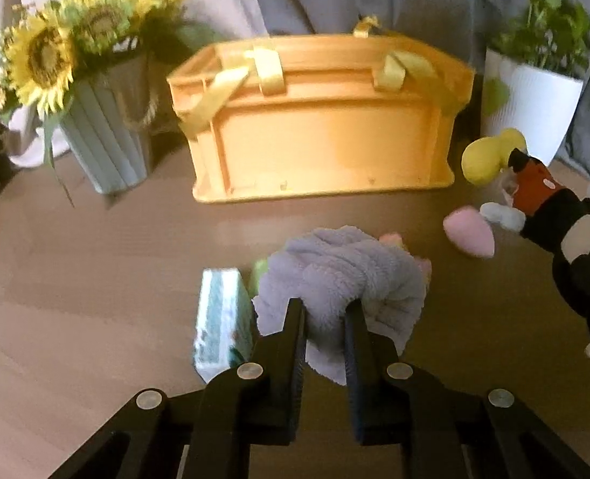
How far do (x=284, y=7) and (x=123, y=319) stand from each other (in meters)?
0.47

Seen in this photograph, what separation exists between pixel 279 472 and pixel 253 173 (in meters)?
0.27

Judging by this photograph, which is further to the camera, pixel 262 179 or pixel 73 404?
pixel 262 179

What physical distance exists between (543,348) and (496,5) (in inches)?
19.13

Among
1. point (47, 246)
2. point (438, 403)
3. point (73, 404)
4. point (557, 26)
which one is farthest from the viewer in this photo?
point (47, 246)

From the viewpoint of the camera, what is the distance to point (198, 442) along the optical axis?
0.05m

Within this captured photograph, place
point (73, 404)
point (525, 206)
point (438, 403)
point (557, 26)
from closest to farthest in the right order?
point (438, 403), point (525, 206), point (73, 404), point (557, 26)

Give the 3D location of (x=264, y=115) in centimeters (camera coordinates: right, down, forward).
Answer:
(-2.9, -11.3, 28.8)

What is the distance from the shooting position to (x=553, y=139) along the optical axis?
1.020ft

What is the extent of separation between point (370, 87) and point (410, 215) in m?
0.13

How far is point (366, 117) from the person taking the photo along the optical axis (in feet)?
0.95

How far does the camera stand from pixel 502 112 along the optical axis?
32.0cm

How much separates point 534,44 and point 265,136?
1.026 ft

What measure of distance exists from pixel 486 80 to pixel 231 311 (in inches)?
15.62

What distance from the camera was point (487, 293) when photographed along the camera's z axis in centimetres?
24.1

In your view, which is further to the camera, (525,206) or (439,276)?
(439,276)

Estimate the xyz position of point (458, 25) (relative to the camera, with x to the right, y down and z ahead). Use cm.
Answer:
(21.9, -29.5, 34.5)

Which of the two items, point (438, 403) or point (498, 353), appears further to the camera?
point (498, 353)

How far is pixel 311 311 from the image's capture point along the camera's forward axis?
0.365 feet

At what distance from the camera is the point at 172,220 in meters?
0.34

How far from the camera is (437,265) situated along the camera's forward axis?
0.27 m

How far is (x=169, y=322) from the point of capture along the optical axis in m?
0.25

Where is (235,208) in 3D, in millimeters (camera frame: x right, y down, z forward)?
(-63, -33, 347)
